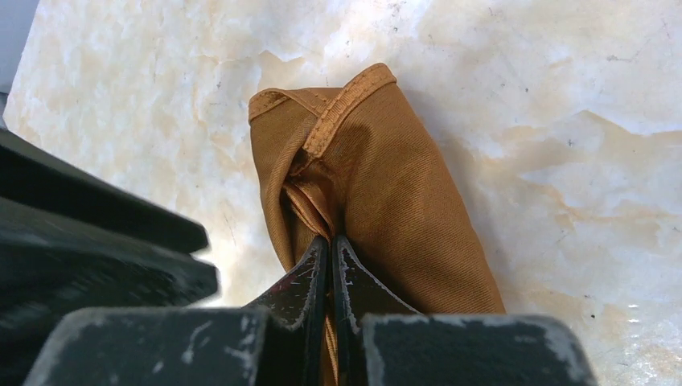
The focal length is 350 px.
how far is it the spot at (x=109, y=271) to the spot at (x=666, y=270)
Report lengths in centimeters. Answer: 16.3 centimeters
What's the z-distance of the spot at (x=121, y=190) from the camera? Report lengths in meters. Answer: 0.127 meters
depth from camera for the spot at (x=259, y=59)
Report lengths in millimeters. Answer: 187 millimeters
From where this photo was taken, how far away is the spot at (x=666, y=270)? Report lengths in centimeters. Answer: 10.1 centimeters
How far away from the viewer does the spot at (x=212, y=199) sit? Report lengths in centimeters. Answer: 20.3 centimeters
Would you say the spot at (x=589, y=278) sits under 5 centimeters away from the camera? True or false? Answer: false
